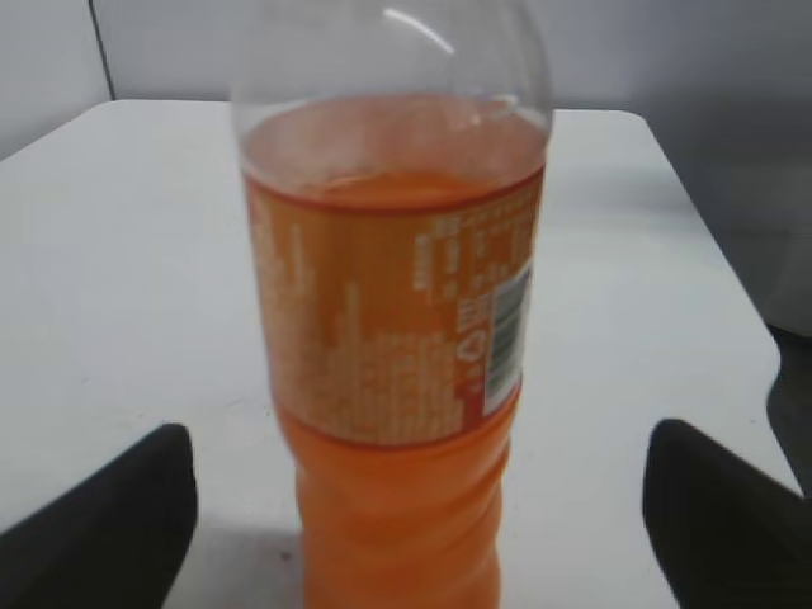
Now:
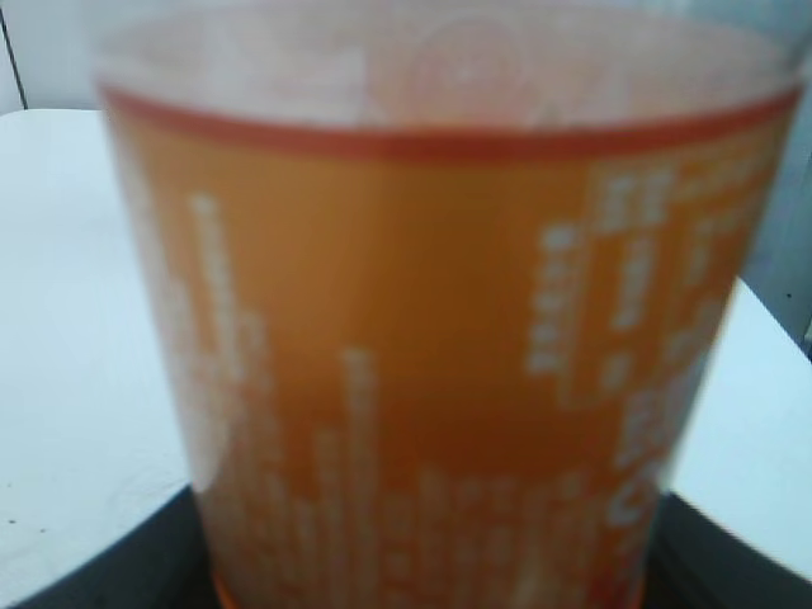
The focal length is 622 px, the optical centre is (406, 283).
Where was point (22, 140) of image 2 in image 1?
[114, 130]
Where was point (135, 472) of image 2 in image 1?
[217, 392]
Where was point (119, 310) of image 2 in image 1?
[201, 274]
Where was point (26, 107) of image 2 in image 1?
[114, 98]
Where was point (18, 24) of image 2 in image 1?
[107, 27]
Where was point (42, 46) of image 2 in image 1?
[128, 46]
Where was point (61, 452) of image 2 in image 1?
[164, 377]
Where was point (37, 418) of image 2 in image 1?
[145, 353]
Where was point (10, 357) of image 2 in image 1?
[122, 308]
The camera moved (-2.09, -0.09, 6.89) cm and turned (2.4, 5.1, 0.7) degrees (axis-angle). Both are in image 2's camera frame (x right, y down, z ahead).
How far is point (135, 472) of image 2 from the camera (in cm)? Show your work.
Match in image 1: (217, 392)
Lens distortion: small
With the camera's turn undone = (217, 392) rotated by (-2.4, -5.1, -0.7) degrees = (154, 426)
Parallax in y = 426 - 472 = -46 px
Pixels from centre = 426 - 283 = 143 px
Depth = (focal length * move down - pixels from centre * move ahead) / parallax = (622 * (-0.09) - 143 * 6.89) / (-46) = (-55.98 - 985.27) / (-46) = -1041.25 / (-46) = 22.6 cm
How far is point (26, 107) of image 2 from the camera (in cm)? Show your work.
Match in image 1: (114, 98)
Lens distortion: small
With the camera's turn undone = (114, 98) rotated by (-2.4, -5.1, -0.7) degrees = (45, 122)
Parallax in x = 45 - 26 = 19 px
Pixels from centre = 45 - 406 = -361 px
Depth = (focal length * move right - pixels from centre * move ahead) / parallax = (622 * (-2.09) - (-361) * 6.89) / 19 = (-1299.98 - (-2487.29)) / 19 = 1187.31 / 19 = 62.5 cm
